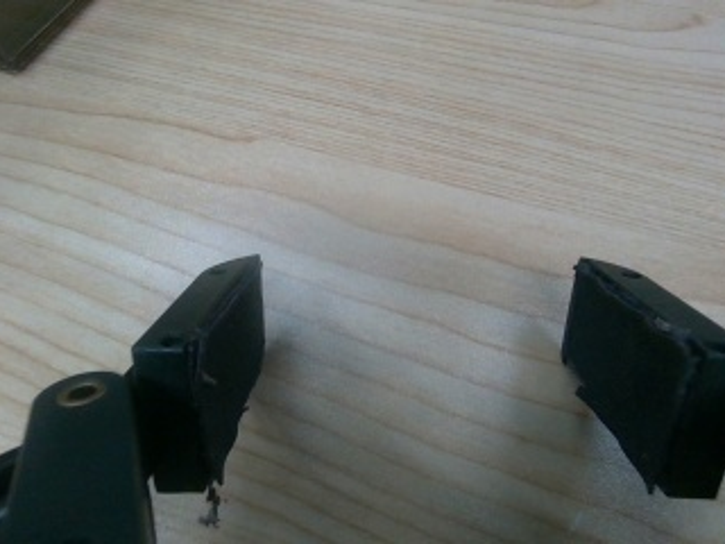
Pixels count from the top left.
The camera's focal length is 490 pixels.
> Who's farther from the camera here, the point at (322, 116) or the point at (606, 508)?
The point at (322, 116)
> Who's farther from the camera here, the point at (606, 48) or the point at (617, 481)?
The point at (606, 48)
> Who's farther from the camera here, the point at (361, 357) or the point at (433, 82)?
The point at (433, 82)
> Quick check: how far is the point at (433, 82) from the point at (606, 48) (centimeters)?
6.1 centimetres
> Estimate how far from the lens the point at (254, 468) is. Report lengths in centimeters.
10.1 centimetres
> The point at (361, 357) to the point at (617, 481), how far (centimeters)?
5.8 centimetres
